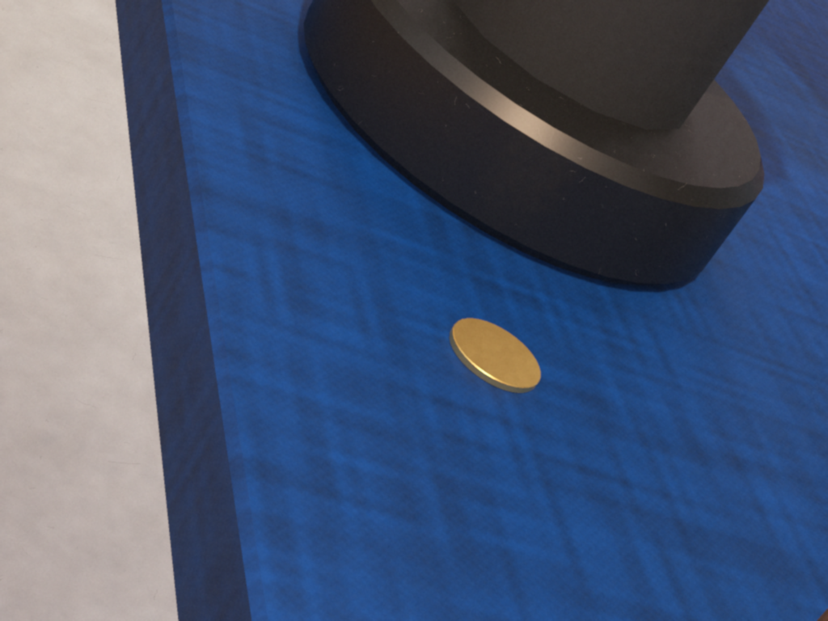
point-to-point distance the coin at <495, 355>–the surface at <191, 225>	3.0 inches
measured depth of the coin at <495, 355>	16.1 inches
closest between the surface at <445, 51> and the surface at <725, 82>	the surface at <445, 51>
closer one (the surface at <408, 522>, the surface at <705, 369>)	the surface at <408, 522>
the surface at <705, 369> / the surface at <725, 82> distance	9.3 inches
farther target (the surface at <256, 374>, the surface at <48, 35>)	the surface at <48, 35>
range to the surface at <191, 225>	15.6 inches
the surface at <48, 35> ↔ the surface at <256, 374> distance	64.0 inches
